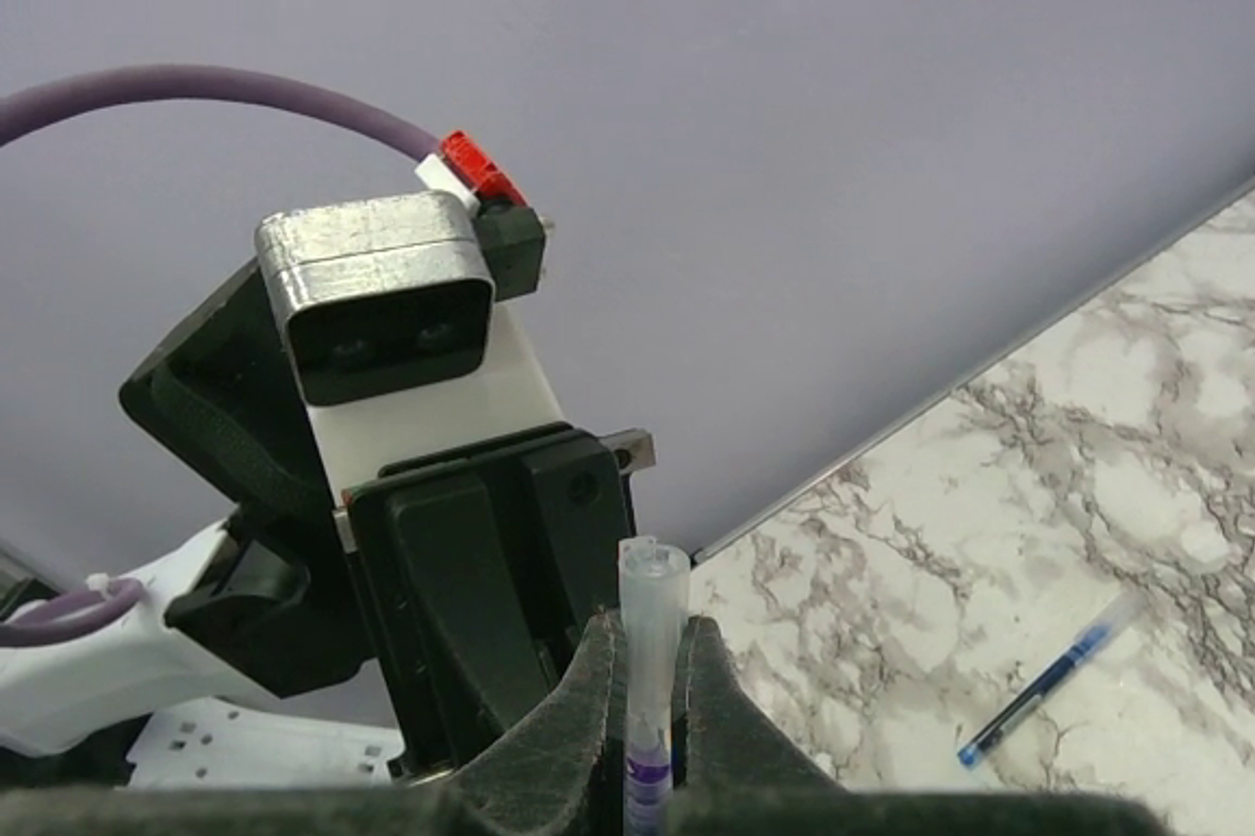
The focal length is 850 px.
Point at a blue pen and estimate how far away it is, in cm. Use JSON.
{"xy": [1117, 617], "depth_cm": 49.5}
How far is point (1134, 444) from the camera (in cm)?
57.6
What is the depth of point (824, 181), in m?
0.629
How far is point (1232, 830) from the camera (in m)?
0.396
